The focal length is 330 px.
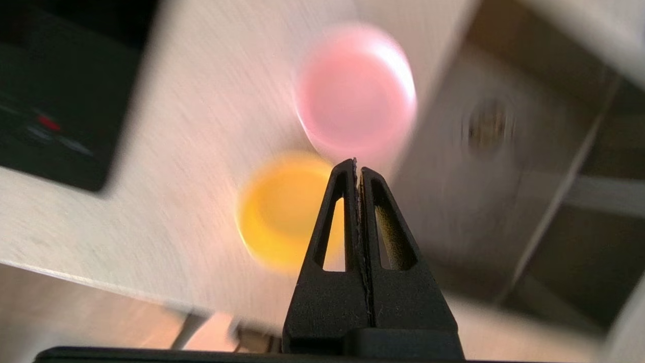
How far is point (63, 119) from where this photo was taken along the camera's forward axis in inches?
12.75

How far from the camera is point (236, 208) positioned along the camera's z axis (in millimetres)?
379

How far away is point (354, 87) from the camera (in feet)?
1.25

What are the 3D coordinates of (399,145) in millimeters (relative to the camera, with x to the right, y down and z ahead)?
(94, -44, 405)

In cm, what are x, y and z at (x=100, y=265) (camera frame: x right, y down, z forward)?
(-24.4, 9.3, 36.1)

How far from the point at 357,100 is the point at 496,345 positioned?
429mm

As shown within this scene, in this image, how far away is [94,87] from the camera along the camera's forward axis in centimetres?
32.6

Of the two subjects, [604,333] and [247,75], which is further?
[604,333]

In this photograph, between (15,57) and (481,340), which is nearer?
(15,57)

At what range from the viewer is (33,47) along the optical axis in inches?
12.19

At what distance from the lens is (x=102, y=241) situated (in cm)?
35.6

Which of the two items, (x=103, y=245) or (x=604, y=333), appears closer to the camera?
(x=103, y=245)

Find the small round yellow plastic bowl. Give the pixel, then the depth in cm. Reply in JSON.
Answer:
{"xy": [280, 208], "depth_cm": 38.6}

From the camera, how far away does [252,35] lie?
1.148ft

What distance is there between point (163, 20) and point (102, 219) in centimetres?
21.7

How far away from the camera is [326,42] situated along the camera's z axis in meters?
0.37

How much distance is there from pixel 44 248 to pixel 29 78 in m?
0.17

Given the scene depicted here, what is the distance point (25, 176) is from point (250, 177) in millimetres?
221
